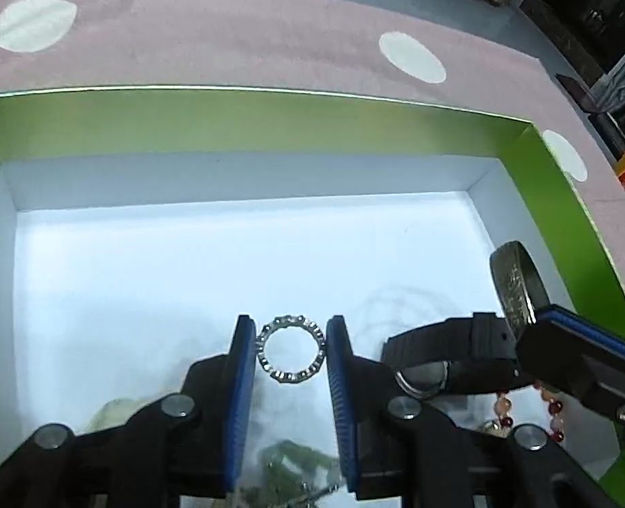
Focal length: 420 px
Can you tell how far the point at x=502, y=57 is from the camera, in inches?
About 17.1 inches from the camera.

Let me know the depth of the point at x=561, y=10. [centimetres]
Maybe 211.9 centimetres.

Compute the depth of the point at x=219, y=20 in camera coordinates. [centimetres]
27.1 centimetres or so.

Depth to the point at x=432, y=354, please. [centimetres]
Close to 16.1 centimetres.

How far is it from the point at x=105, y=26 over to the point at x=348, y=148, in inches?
The distance is about 7.6 inches.

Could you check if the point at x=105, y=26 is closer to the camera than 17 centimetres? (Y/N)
N

